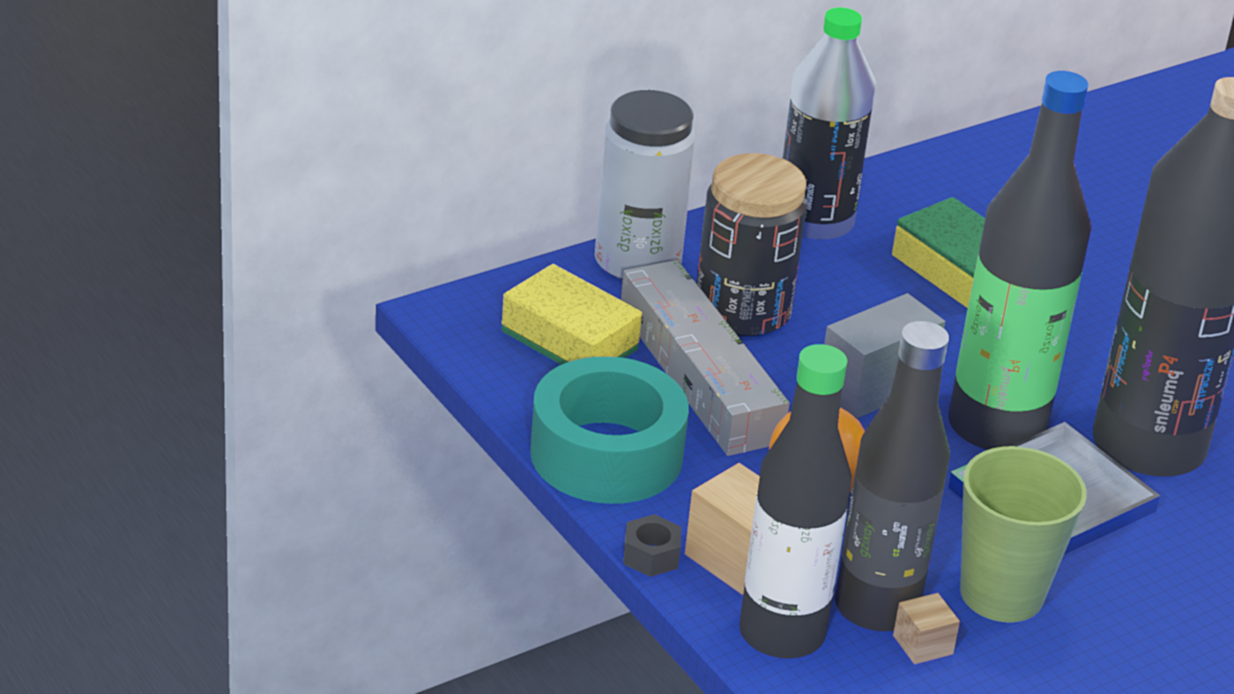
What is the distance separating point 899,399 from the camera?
5.634 feet

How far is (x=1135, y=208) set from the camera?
7.454ft

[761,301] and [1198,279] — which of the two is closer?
[1198,279]

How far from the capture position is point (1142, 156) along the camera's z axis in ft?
7.684

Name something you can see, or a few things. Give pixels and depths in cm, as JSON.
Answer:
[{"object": "cube", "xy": [925, 628], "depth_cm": 177.3}, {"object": "cup", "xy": [1009, 548], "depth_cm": 177.9}]

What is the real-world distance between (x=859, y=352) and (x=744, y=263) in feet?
0.405

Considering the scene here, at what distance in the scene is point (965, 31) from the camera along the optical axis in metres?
2.656

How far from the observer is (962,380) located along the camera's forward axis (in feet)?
6.474

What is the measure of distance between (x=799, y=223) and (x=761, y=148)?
565mm

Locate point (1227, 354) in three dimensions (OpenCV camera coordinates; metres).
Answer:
(0.444, 0.005, 1.922)

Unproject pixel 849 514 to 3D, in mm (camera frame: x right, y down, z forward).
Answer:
(157, 114, 1787)

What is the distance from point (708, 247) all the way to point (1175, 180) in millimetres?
378

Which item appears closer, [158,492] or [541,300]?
[541,300]

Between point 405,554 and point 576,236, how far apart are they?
1.220 feet

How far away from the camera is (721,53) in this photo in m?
2.481

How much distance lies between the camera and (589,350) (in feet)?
6.562

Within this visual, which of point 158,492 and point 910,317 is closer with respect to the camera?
point 910,317

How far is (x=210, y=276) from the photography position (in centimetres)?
331.6
